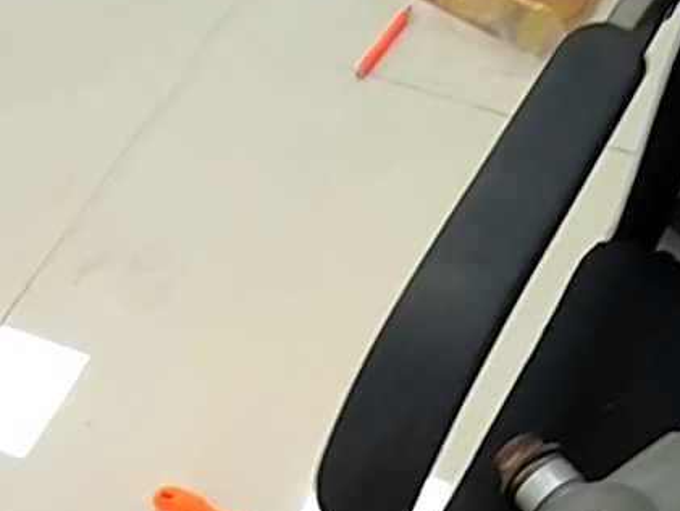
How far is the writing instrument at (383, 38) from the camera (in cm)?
141.5
